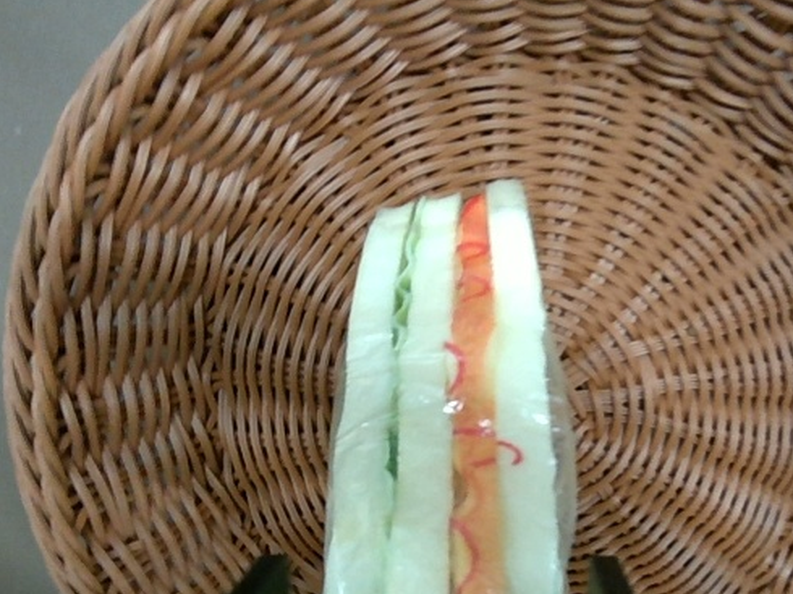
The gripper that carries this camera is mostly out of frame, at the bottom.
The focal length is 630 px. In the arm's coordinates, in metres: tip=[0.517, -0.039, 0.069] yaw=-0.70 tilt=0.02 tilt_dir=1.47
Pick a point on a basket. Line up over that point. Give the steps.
Basket: pixel (745, 303)
Going straight down, the gripper lands at: (443, 576)
Error right in the picture ≈ 0.097 m
Error up in the picture ≈ 0.068 m
Picture right, in the arm's axes = (cos(yaw), sin(yaw)) = (cos(-0.70), sin(-0.70)) = (0.765, -0.644)
Picture up, in the arm's axes = (-sin(yaw), cos(yaw)) = (0.644, 0.765)
Move = error right × picture right + error up × picture up = 0.097 × (0.765, -0.644) + 0.068 × (0.644, 0.765) = (0.118, -0.010) m
Target = tip + move = (0.517, -0.039) + (0.118, -0.010) = (0.635, -0.049) m
Distance to move = √(0.118² + (-0.010)²) = 0.118 m
Lined up before moving (within 0.02 m)? 0.118 ≥ 0.02, so no
